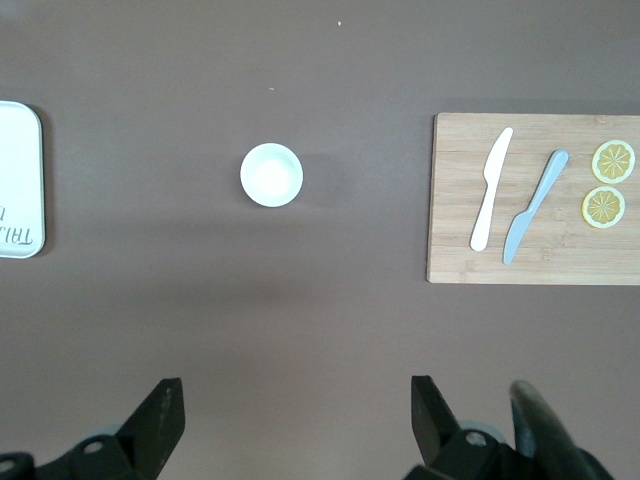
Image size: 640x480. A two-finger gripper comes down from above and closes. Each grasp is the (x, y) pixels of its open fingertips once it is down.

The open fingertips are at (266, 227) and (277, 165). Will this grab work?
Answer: No

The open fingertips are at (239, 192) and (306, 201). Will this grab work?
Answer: Yes

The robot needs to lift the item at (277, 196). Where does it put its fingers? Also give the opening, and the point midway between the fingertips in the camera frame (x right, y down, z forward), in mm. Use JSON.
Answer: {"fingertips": [[268, 210], [282, 142]], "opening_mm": 90, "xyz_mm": [-61, -86, 510]}

